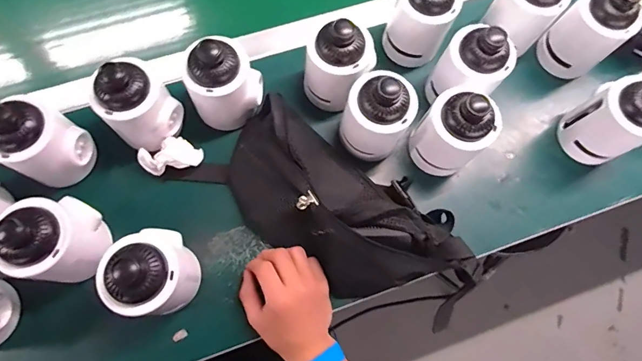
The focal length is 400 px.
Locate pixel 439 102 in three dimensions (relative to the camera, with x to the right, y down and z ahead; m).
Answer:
(0.131, -0.087, 0.445)

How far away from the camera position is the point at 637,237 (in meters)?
1.339

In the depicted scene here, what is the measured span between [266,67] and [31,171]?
0.982ft

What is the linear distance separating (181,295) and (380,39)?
427 mm

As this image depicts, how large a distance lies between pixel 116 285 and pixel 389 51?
1.467ft

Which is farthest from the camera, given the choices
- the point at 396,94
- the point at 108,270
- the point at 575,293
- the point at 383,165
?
the point at 575,293

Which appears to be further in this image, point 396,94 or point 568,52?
point 568,52

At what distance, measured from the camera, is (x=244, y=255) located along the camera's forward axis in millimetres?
474

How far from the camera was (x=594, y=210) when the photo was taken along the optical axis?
519 mm

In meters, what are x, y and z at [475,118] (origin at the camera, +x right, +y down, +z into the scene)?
(0.159, -0.064, 0.415)

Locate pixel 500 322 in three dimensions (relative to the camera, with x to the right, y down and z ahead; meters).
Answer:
(0.560, 0.445, 1.265)

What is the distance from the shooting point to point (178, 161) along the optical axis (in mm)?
465

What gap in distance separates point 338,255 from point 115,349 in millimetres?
262

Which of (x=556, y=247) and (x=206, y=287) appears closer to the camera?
(x=206, y=287)

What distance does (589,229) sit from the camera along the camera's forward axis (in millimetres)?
1333

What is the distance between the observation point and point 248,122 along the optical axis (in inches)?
20.19

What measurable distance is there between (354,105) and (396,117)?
0.048 metres

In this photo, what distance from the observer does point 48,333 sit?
42.8cm

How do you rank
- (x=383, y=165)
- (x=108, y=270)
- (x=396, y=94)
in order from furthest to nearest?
1. (x=383, y=165)
2. (x=396, y=94)
3. (x=108, y=270)

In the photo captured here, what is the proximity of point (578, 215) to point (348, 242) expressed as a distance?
31.3 centimetres

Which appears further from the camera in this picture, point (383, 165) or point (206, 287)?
point (383, 165)

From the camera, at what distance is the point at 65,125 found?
434 millimetres

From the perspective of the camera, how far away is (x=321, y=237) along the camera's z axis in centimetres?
44.6
